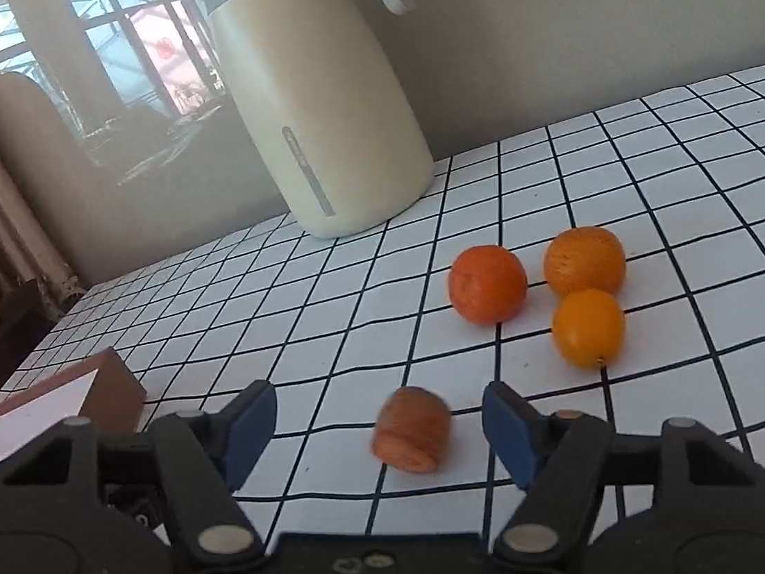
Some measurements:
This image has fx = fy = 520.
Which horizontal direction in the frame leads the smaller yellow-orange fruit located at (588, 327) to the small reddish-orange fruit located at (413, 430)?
left
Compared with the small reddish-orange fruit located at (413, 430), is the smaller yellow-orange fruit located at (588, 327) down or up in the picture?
up
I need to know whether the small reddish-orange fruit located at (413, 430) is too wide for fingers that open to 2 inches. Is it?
nope
